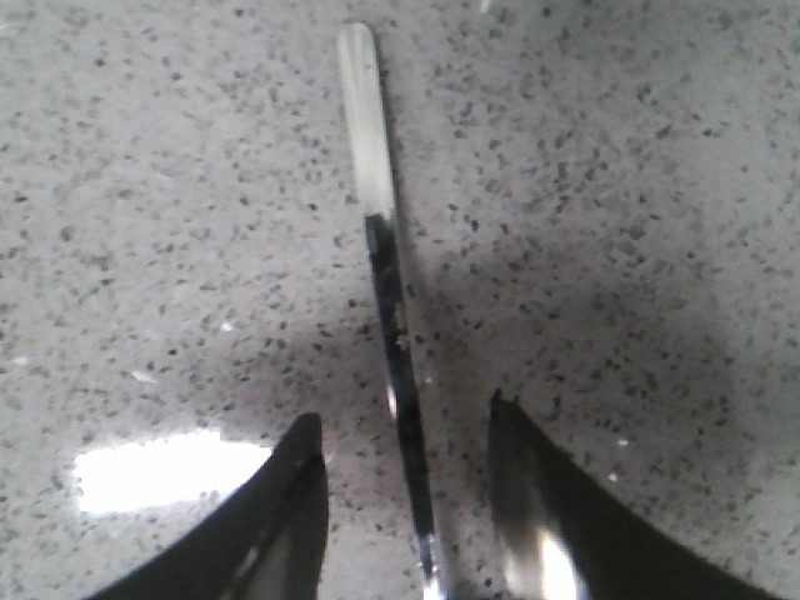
Q: Does the slim shiny silver utensil at (356, 44) appear on the left or right relative to the tool tip?
A: left
Q: Along the gripper's pointing direction, would the slim shiny silver utensil at (356, 44) lie beyond a 2.3 cm advance? (yes/no)
A: yes
Q: in gripper-cam coordinates, is the slim shiny silver utensil at (356, 44) an up move or a down move?
A: up
